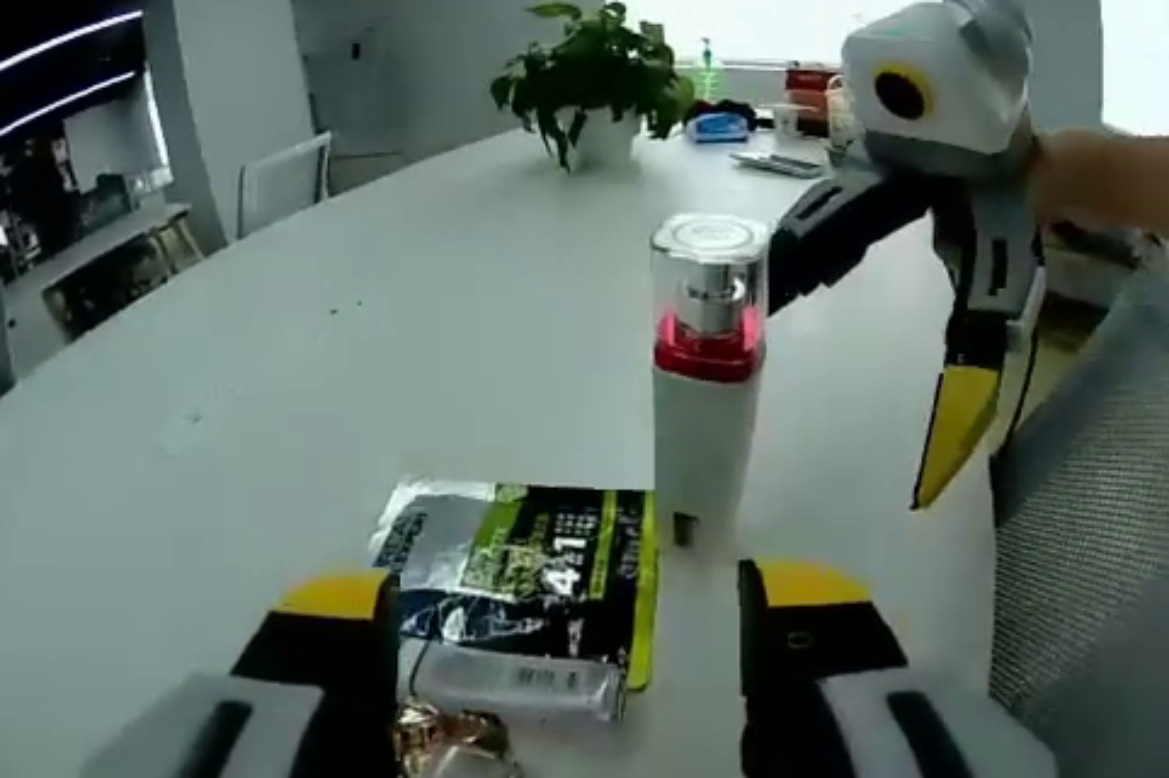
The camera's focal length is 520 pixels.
Suppose a laser rangefinder on the camera measures both. Which reflection returns sooner, the white bottle at 709,260 or the potted plant? Answer: the white bottle
After turning the picture upside down, would the potted plant end up nearer the bottom edge than the white bottle at 709,260? Answer: yes
